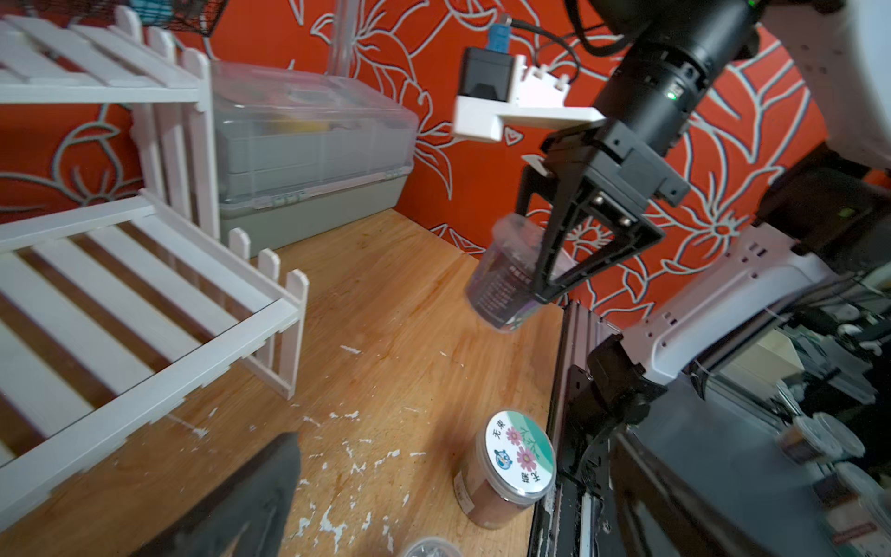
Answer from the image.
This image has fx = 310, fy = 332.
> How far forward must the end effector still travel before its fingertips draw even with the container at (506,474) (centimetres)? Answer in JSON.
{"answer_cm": 11.9}
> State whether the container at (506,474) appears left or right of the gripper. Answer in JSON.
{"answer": "right"}
